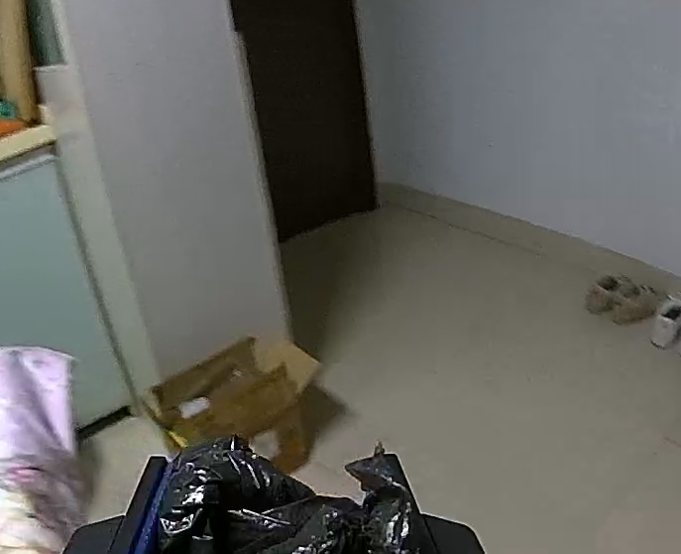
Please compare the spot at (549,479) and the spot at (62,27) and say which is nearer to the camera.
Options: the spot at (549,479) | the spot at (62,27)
the spot at (62,27)

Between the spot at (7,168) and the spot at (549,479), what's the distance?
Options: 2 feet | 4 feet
4 feet

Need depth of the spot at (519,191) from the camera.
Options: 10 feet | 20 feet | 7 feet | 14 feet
7 feet

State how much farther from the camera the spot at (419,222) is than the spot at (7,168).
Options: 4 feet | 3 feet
4 feet

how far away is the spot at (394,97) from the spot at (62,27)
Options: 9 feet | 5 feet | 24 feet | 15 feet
5 feet

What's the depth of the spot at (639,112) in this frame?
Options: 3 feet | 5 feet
5 feet

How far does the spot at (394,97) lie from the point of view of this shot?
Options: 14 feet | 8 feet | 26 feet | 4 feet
8 feet

